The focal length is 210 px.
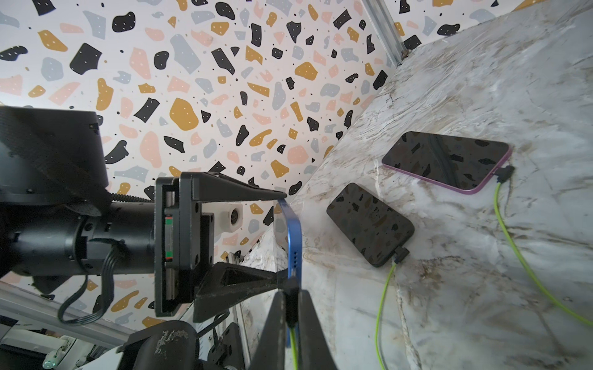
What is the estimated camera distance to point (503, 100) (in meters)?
0.28

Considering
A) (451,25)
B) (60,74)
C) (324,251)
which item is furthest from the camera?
(451,25)

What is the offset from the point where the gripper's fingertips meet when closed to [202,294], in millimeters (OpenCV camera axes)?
(-71, 31, 68)

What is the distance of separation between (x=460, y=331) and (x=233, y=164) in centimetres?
49.3

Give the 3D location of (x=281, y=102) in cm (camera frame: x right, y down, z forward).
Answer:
(-2.8, -20.0, 54.4)

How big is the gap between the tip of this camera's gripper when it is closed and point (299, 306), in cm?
1.5

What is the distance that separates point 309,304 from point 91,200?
0.18 metres

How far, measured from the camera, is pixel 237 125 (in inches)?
20.46

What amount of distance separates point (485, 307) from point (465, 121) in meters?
0.24

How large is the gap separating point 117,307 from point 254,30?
2.307 feet

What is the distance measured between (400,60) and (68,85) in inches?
31.38

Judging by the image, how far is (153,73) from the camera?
44.3 cm

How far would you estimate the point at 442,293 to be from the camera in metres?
0.20

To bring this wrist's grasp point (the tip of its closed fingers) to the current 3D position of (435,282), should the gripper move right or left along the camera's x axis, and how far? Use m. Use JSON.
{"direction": "right", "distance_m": 0.143}

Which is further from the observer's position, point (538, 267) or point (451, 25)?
point (451, 25)

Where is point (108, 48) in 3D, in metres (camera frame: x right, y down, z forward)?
(-0.364, -0.250, 0.412)

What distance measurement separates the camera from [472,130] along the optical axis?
28.4cm

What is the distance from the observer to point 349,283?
27.2 centimetres

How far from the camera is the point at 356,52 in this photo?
584 mm

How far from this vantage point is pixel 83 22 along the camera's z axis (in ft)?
1.29

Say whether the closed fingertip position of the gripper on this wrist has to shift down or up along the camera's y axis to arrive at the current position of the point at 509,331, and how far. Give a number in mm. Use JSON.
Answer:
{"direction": "down", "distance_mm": 54}

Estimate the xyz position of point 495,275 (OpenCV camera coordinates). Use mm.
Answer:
(177, 75, 181)

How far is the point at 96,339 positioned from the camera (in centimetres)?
47.4

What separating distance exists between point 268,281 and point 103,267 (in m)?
0.12

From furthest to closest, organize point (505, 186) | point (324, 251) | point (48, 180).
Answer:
point (324, 251) → point (505, 186) → point (48, 180)

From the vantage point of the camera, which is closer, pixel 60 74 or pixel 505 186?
pixel 505 186

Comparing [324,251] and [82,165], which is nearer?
[82,165]
